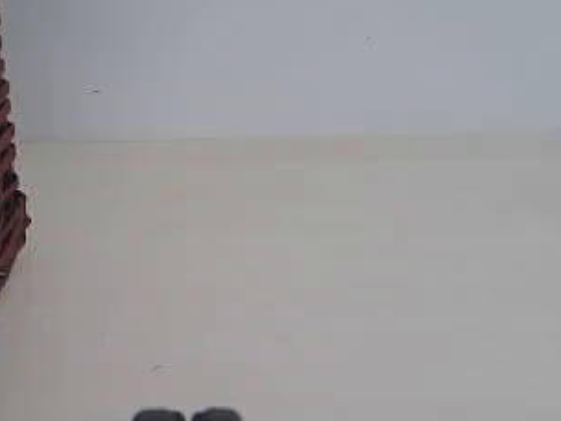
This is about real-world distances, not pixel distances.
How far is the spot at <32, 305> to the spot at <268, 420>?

Estimated: 15.9 centimeters.

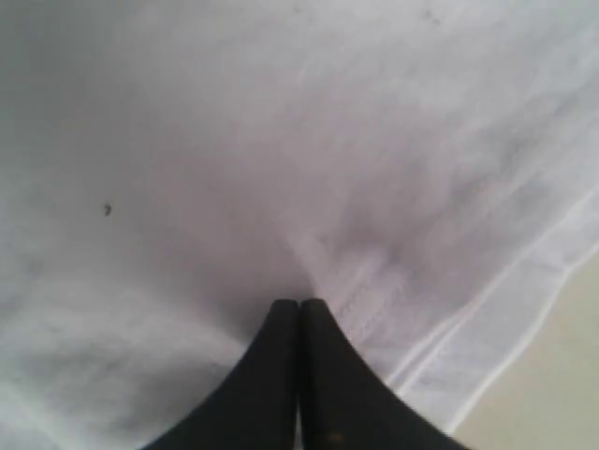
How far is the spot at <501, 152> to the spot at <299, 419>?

Estimated: 8.0 centimeters.

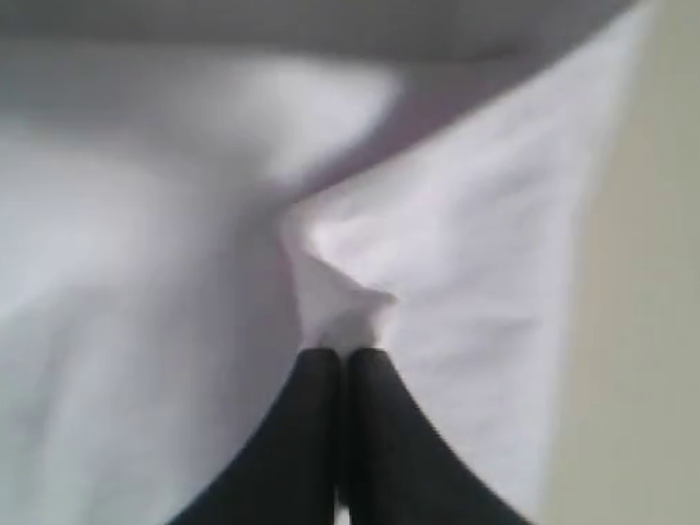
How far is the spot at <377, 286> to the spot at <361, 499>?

Estimated: 8.4 centimeters.

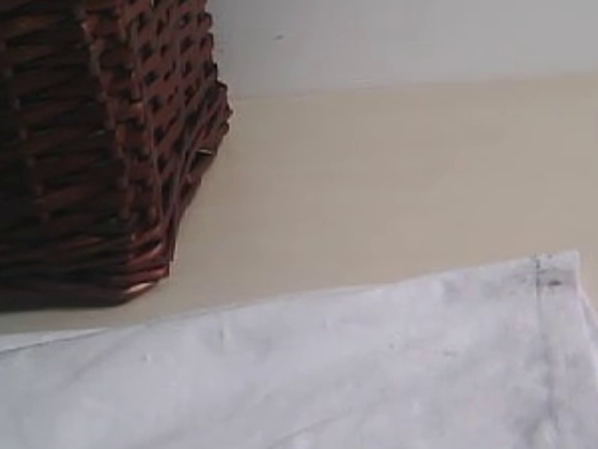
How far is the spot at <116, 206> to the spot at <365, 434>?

Estimated: 17.6 centimeters.

